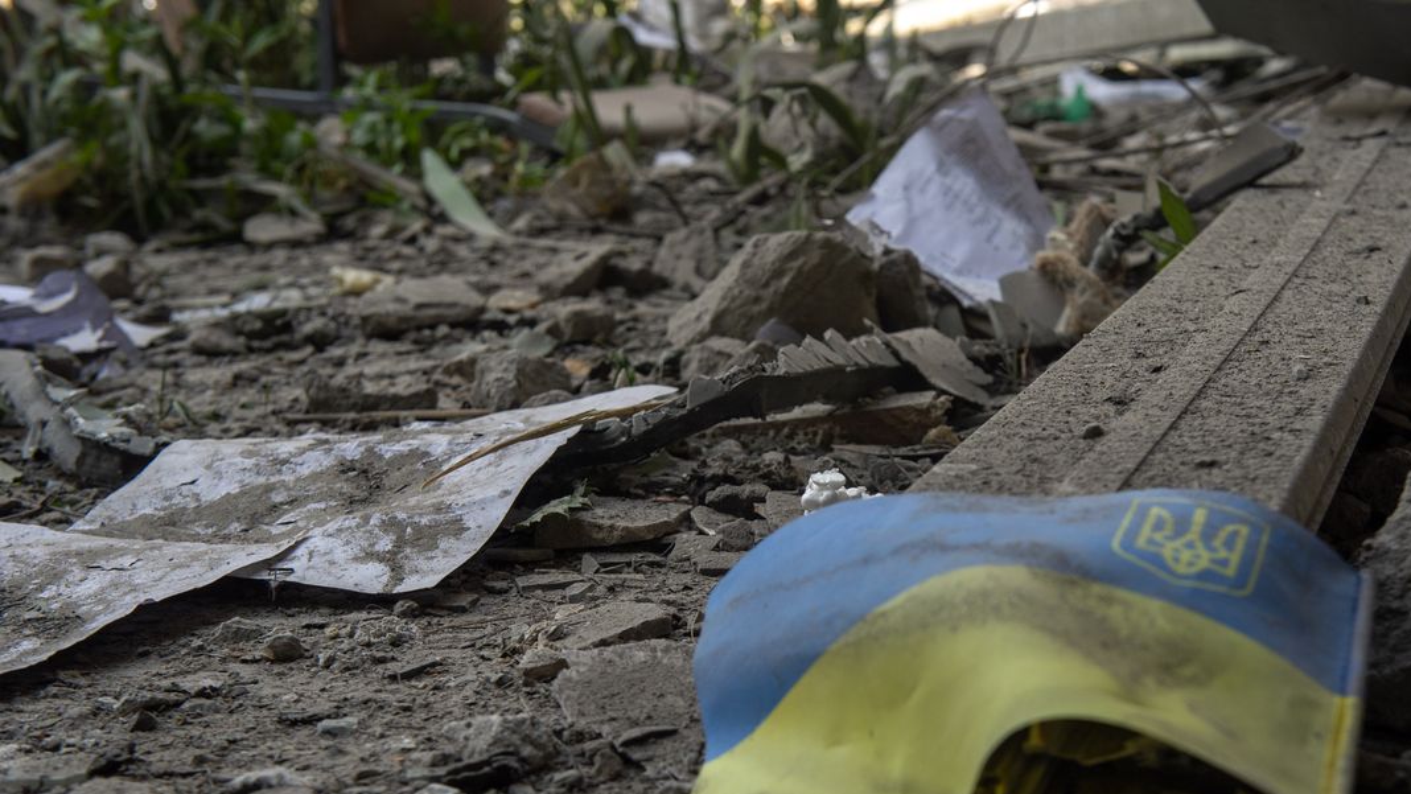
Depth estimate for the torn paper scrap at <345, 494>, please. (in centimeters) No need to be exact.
90 centimeters.
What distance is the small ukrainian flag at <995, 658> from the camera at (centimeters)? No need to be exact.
58 centimeters.
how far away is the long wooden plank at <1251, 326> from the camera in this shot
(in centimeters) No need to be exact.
83 centimeters.
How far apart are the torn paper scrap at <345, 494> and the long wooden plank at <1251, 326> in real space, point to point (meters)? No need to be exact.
0.36 meters.
